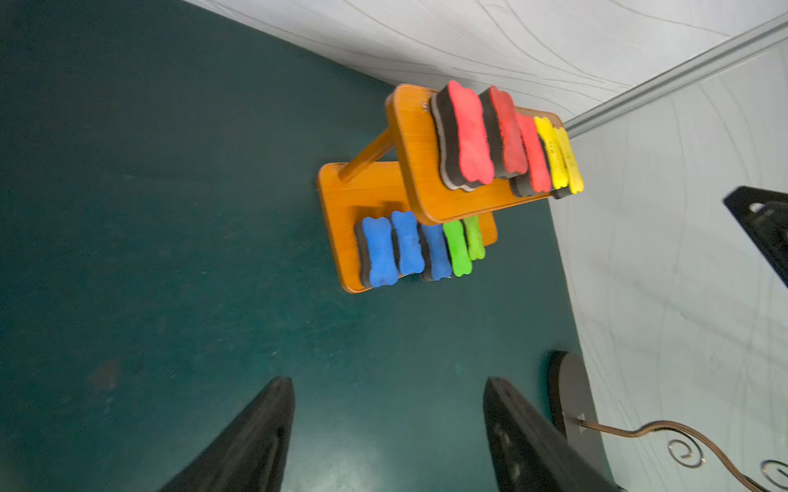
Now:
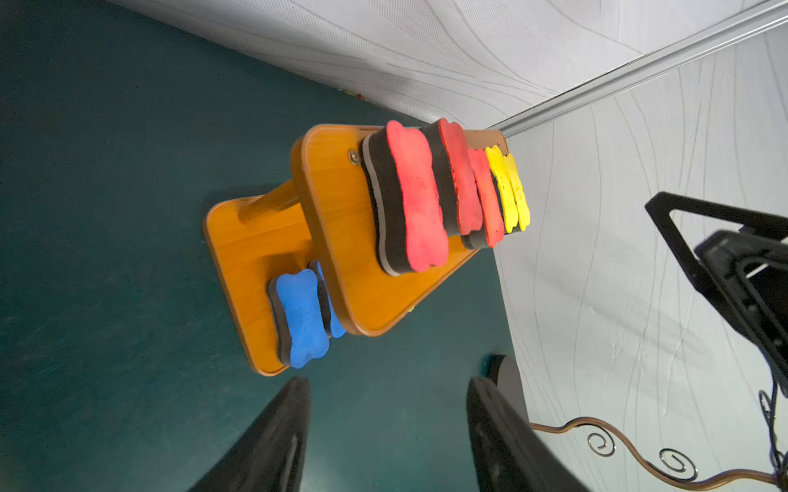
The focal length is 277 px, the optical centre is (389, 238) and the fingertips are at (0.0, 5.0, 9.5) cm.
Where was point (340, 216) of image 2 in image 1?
[416, 140]
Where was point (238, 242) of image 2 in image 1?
[338, 192]
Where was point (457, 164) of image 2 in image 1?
[504, 119]
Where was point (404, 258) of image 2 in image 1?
[458, 169]
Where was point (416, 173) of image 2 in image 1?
[469, 117]
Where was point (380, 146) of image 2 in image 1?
[443, 97]
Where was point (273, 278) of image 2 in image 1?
[360, 219]
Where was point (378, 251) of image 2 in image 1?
[440, 170]
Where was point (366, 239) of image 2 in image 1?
[432, 160]
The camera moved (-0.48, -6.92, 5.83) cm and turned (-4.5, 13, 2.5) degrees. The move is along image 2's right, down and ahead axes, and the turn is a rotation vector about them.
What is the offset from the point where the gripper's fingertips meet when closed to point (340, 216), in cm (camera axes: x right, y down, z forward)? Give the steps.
In image 1: (416, 140)
Lens distortion: small, but non-square pixels can throw off triangulation
Depth ≈ 12.4 cm
Right of the camera = (x − centre x) × depth ÷ focal length = (340 − 389) × 12.4 ÷ 277 = -2.2 cm
Down from the camera = (y − centre y) × depth ÷ focal length = (216 − 238) × 12.4 ÷ 277 = -1.0 cm
Offset = (right, down, depth) − fingertips = (-2.2, -1.0, 12.4) − (0.0, 5.0, 9.5) = (-2.2, -6.0, 2.9) cm
Would the fingertips close on that exact spot? no
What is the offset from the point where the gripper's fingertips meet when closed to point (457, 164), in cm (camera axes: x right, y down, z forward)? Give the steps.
In image 1: (504, 119)
Lens distortion: small
Corrected for the turn = (504, 119) rotated by (4.5, -13, -2.5) degrees = (433, 97)
Shift in y = 97 − 164 = -67 px
Pixels from centre = 97 − 238 = -141 px
Depth = (focal length × move down − pixels from centre × move ahead) ÷ shift = (277 × (-6.92) − (-141) × 5.83) ÷ (-67) = (-1916.84 − (-822.03)) ÷ (-67) = -1094.81 ÷ (-67) = 16.3 cm
Right of the camera ≈ 4.0 cm
Down from the camera ≈ -4.1 cm
Offset = (right, down, depth) − fingertips = (4.0, -4.1, 16.3) − (0.0, 5.0, 9.5) = (4.0, -9.1, 6.8) cm
Would the fingertips close on that exact spot? no
